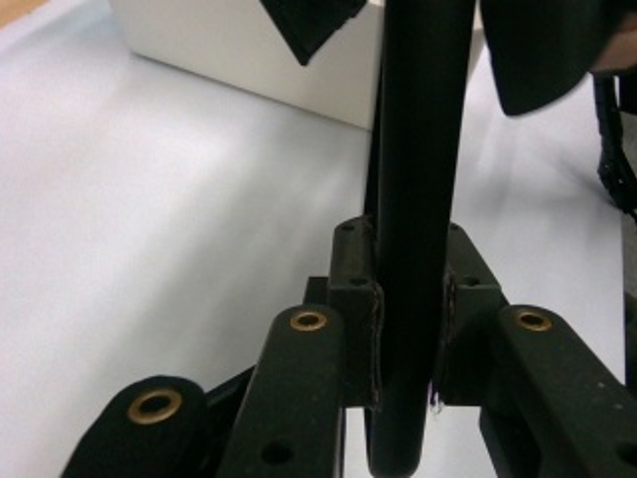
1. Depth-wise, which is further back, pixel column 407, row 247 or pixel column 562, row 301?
pixel column 562, row 301
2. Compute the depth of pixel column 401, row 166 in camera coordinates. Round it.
7 centimetres
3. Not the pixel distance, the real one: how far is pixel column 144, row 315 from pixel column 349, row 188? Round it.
14 centimetres
